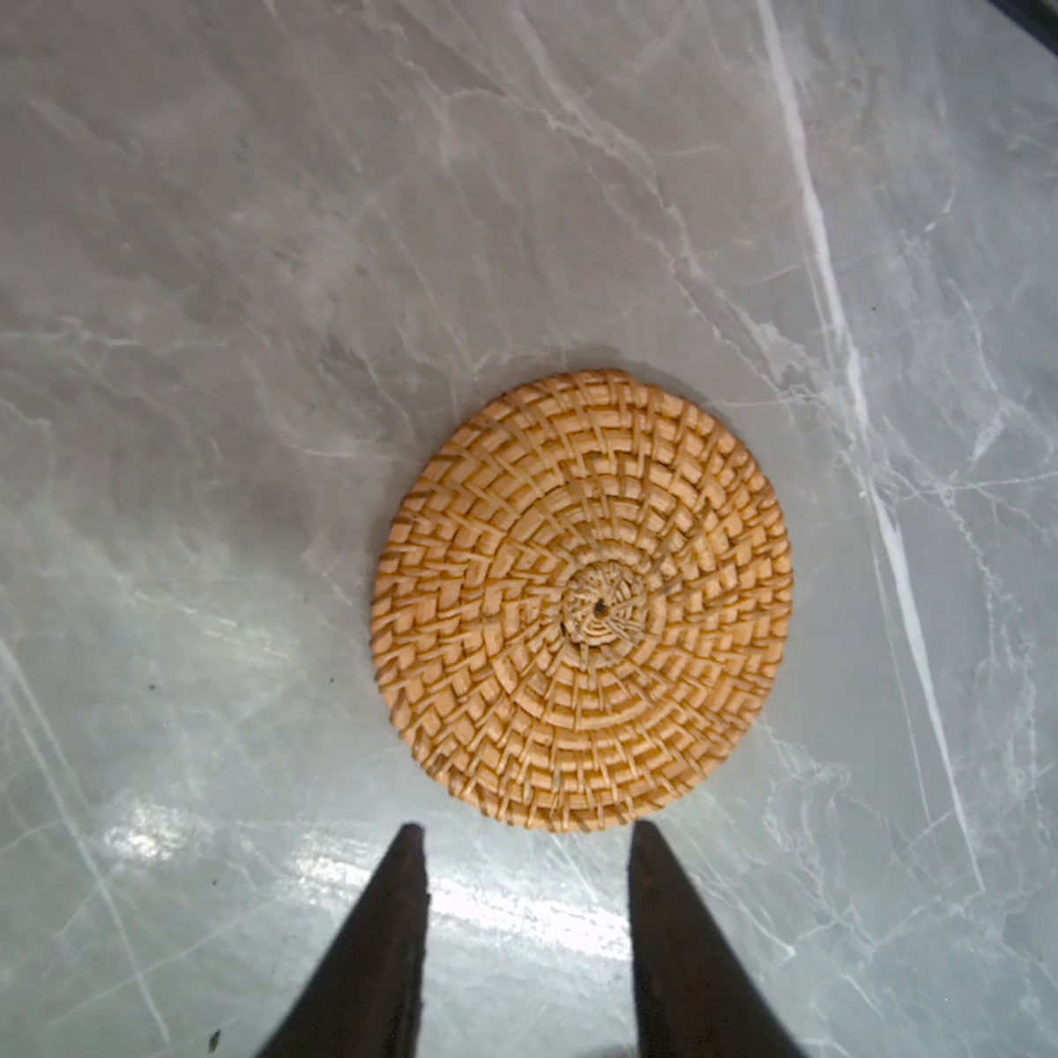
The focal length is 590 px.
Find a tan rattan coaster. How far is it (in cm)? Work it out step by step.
Location: (582, 585)
Endpoints: (480, 807), (684, 401)
Apparent span = √((684 - 480)² + (807 - 401)²) = 454 px
Actual span ≈ 10.6 cm
Distance = focal length × actual span / apparent span = 590 × 10.6 / 454 = 13.8 cm
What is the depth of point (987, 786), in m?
0.186
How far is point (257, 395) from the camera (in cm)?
12.9
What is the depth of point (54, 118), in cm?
11.5
